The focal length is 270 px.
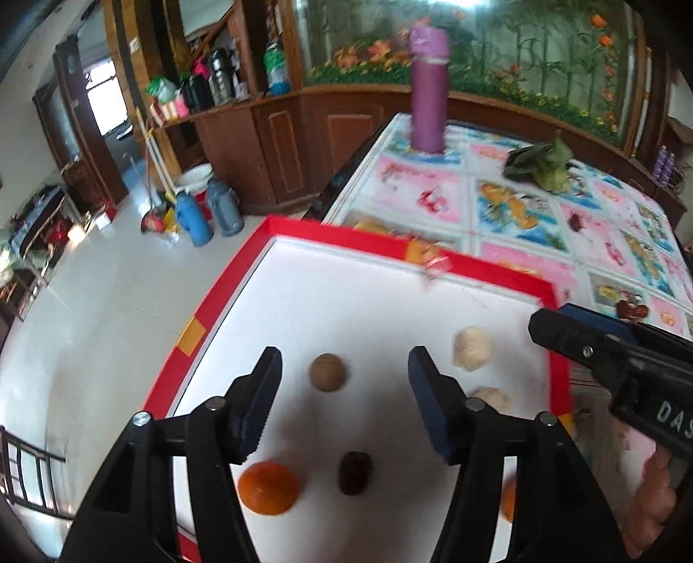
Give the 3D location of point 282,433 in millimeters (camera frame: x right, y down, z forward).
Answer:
(-37, 90, 141)

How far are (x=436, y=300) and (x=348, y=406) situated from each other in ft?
0.344

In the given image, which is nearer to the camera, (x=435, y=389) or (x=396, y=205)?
(x=435, y=389)

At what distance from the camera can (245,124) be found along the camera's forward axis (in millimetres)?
1078

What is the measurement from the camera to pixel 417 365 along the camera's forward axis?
10.2 cm

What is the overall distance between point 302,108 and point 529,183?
1176mm

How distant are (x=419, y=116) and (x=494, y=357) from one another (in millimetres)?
374

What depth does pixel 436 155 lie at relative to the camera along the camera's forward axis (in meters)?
0.385

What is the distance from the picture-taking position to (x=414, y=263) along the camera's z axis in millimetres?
211

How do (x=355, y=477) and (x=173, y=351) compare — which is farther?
(x=173, y=351)

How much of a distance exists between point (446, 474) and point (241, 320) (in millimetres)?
178

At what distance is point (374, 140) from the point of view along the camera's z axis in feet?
1.328

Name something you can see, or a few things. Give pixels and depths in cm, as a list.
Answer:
- small round brown fruit [328, 371]: 14.7 cm
- red-rimmed white tray [329, 236]: 22.4 cm
- dark wrinkled dried fruit [355, 472]: 11.3 cm
- orange round citrus fruit [269, 487]: 9.8 cm

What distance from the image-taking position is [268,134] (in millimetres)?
1146

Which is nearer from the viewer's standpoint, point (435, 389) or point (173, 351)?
point (435, 389)

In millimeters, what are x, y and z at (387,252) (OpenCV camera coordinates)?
(36, -27, 215)

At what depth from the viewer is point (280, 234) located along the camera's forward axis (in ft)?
0.774

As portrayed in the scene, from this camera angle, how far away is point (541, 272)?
0.217 metres
